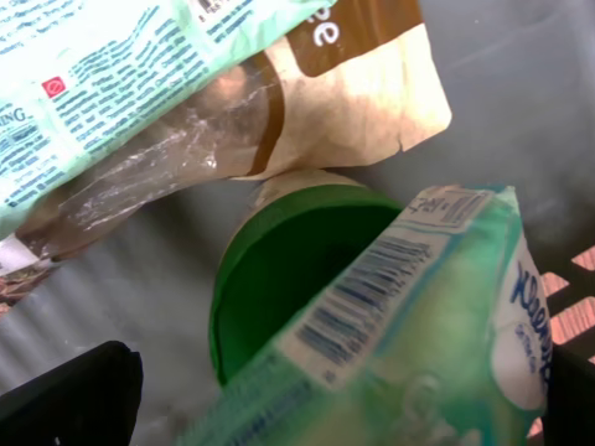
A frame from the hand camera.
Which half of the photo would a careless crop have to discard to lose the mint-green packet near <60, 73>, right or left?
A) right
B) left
B
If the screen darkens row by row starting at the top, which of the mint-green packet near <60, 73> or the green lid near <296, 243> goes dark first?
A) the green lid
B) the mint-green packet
B
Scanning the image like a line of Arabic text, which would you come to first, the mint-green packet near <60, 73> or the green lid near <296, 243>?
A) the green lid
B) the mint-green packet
A
